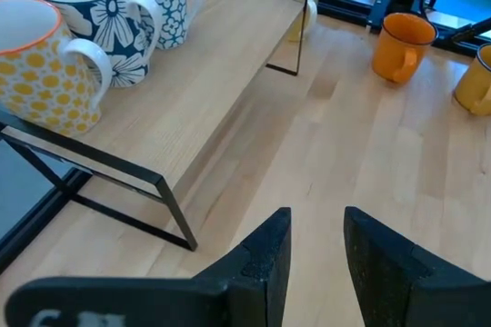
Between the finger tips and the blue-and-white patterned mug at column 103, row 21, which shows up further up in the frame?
In the frame, the blue-and-white patterned mug at column 103, row 21 appears further up.
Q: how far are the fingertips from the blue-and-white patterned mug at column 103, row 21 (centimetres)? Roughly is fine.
Looks like 30 cm.
